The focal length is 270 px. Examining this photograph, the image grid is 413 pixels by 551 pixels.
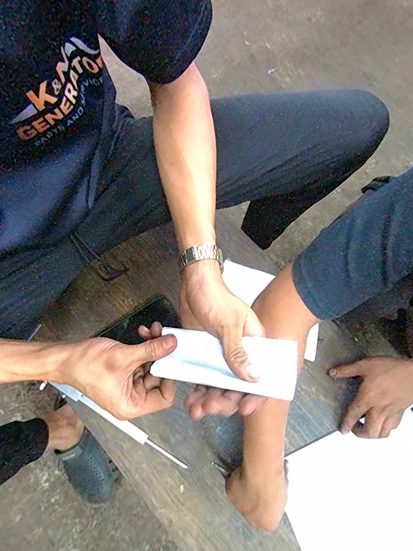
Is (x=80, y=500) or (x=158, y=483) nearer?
(x=158, y=483)

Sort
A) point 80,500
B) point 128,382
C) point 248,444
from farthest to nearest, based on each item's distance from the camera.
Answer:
point 80,500
point 248,444
point 128,382

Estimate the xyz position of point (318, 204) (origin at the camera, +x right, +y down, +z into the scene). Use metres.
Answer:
(0.367, -0.233, 0.889)

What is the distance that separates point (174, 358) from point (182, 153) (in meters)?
0.225

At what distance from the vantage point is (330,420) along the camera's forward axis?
0.483 meters

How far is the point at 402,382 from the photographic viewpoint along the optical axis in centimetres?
41.5

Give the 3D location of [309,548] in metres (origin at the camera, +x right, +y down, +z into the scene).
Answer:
(0.169, 0.445, 0.443)

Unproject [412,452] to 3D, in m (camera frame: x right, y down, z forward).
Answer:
(0.364, 0.312, 0.480)

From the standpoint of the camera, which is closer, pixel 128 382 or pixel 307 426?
pixel 128 382

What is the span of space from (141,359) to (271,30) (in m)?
1.307

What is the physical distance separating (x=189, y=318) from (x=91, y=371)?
106mm

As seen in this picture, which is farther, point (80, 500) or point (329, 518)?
point (80, 500)

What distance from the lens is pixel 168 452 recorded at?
0.459 meters

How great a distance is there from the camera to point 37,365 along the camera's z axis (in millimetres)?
264

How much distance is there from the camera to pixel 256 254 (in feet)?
1.813

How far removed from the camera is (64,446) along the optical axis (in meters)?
0.619

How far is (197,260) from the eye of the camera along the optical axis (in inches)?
11.07

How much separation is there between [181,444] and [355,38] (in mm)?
1422

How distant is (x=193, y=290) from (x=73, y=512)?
2.556ft

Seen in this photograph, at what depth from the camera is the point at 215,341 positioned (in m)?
0.273

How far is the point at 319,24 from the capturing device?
1025mm

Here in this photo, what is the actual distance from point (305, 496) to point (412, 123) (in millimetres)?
1157

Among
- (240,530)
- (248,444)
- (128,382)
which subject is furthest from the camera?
(240,530)
